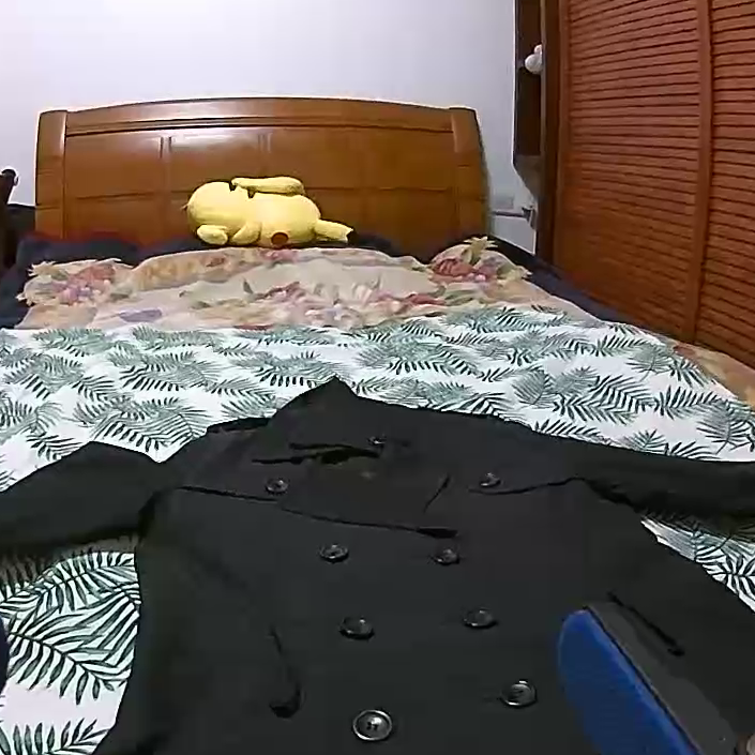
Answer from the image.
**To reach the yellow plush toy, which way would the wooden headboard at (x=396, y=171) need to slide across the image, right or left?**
Left.

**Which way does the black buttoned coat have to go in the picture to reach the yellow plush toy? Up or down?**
Up.

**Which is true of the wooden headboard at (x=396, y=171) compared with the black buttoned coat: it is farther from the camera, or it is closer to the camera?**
Farther.

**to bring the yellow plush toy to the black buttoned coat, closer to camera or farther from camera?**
Closer.

